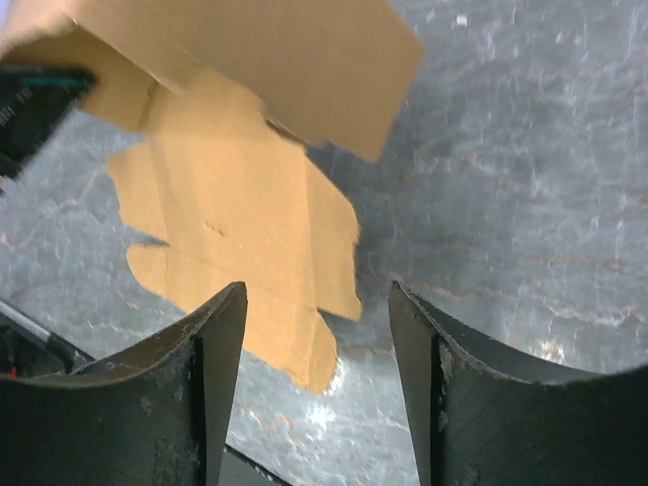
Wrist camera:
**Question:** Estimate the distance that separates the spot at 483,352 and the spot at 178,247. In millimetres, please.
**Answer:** Straight line: 286 millimetres.

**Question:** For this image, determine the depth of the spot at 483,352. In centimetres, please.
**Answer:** Its depth is about 8.3 centimetres.

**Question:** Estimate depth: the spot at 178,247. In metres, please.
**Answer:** 0.325 metres, roughly.

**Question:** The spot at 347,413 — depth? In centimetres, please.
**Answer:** Around 27.2 centimetres.

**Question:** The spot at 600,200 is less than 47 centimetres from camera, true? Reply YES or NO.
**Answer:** YES

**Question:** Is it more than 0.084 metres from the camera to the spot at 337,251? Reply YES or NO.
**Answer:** YES

